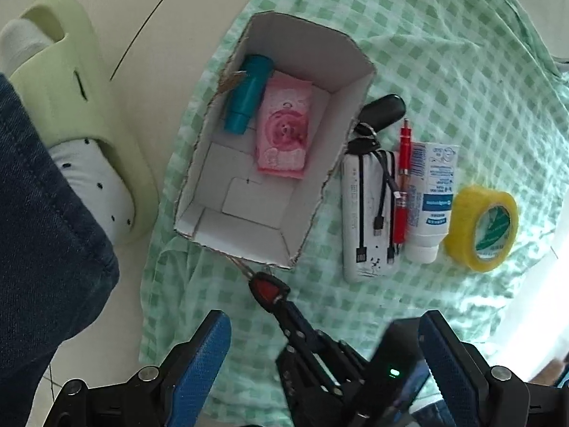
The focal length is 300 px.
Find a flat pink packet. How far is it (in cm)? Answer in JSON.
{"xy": [284, 131], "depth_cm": 25.2}
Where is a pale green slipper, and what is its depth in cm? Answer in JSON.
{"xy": [87, 102], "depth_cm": 14.6}
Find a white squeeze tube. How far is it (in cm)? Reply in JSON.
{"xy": [433, 193], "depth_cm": 29.0}
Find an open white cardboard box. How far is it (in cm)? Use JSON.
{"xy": [278, 241], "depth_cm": 26.2}
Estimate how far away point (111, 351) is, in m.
0.287
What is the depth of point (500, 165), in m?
0.373
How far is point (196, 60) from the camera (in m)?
0.230
